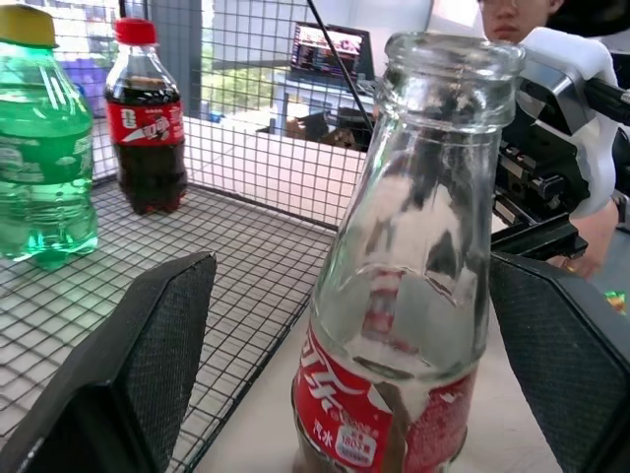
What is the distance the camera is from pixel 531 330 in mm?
79

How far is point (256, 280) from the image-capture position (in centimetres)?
29.0

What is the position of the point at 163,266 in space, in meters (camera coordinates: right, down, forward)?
(-0.033, 0.006, 0.084)

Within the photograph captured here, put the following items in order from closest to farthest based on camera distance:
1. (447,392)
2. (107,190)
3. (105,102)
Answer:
(447,392) → (105,102) → (107,190)

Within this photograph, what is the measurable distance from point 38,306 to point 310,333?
20.8 cm

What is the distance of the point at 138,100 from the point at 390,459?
30.4cm

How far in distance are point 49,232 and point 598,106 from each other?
0.32 meters

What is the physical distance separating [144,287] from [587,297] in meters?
0.08

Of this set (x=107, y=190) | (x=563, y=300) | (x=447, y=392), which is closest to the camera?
(x=563, y=300)

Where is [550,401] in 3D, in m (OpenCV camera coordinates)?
(0.044, 0.030, 0.072)

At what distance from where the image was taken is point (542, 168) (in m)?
0.20

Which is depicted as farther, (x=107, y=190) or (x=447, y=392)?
(x=107, y=190)

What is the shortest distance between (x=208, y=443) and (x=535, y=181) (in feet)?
0.67

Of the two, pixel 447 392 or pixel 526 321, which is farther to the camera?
pixel 447 392

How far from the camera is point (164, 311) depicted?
0.225ft

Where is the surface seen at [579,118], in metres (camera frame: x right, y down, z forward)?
(0.119, -0.055, 0.175)

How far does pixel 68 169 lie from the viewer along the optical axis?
24.4cm

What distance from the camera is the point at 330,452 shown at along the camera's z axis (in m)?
0.12

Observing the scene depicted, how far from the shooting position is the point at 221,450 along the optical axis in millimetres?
172

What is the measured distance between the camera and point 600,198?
192 mm

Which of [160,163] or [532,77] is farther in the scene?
[160,163]

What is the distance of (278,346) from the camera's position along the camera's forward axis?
0.763 feet

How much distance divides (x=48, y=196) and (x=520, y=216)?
11.16 inches
